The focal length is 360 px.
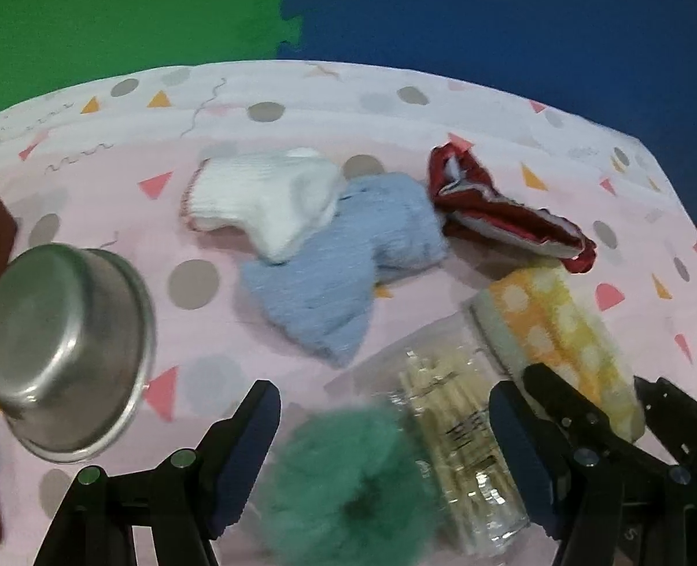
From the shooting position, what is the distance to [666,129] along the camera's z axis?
366mm

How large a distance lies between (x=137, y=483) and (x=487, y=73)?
451mm

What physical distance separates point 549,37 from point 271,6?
30.4 centimetres

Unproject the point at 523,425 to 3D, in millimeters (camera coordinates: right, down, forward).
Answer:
(46, 39, 82)

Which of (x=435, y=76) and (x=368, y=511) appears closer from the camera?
(x=368, y=511)

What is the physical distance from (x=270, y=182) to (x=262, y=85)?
178mm

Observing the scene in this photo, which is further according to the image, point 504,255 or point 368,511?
point 504,255

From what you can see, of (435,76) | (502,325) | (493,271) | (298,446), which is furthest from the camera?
(435,76)

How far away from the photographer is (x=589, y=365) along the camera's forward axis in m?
0.152

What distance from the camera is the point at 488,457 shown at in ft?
0.447

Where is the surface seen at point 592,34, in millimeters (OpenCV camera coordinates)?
(277, -302, 270)

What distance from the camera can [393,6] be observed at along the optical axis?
27.4 centimetres

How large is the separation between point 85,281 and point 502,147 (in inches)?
13.16

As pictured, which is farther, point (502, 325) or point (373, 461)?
point (502, 325)

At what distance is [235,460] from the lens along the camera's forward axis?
0.078 m

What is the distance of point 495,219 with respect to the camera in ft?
0.560

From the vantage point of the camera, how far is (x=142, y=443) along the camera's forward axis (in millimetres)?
140

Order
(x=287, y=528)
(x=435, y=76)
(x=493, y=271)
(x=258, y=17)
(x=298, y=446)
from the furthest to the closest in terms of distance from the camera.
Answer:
(x=435, y=76)
(x=258, y=17)
(x=493, y=271)
(x=298, y=446)
(x=287, y=528)

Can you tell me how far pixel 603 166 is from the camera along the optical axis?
0.324 meters

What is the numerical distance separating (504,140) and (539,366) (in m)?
0.233

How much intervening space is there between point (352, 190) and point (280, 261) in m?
0.055

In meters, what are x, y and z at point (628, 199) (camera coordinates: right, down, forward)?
(0.315, -0.100, 0.305)

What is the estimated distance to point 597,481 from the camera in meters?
0.056
